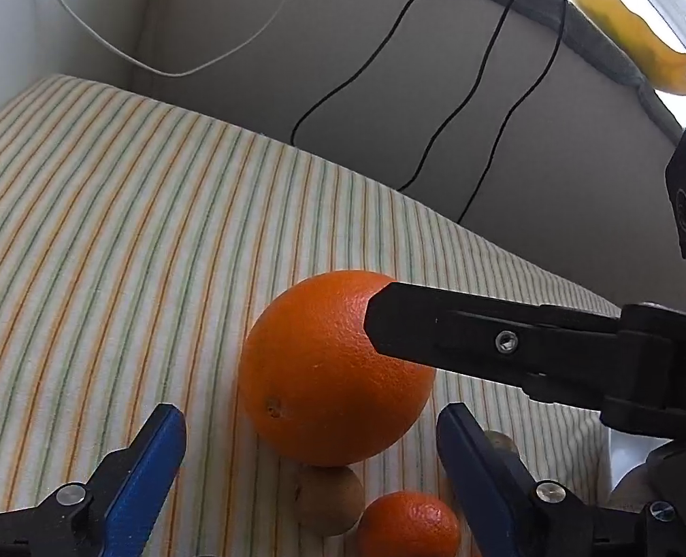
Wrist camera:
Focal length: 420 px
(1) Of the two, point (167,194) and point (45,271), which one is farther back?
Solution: Point (167,194)
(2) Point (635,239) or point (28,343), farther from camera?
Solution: Point (635,239)
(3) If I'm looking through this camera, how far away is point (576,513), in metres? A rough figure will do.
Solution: About 0.06 metres
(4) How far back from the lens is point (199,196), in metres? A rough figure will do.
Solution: About 0.20 metres
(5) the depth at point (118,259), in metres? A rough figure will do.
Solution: About 0.16 metres
